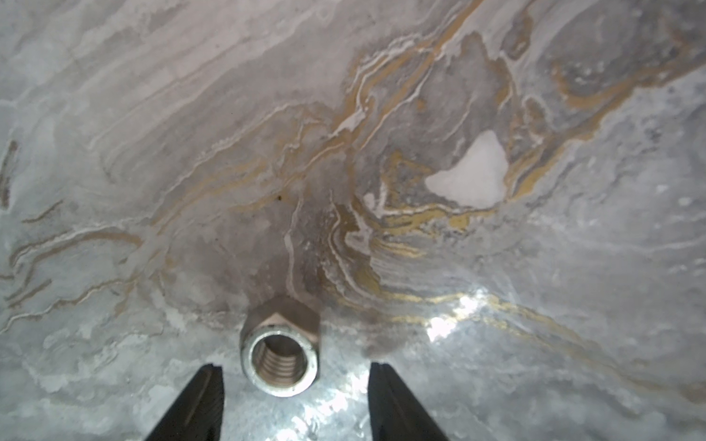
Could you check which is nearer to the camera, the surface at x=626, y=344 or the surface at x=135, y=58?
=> the surface at x=135, y=58
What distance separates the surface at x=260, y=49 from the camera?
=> about 8.4 cm
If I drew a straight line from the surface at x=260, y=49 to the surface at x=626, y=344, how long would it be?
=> about 13.5 cm
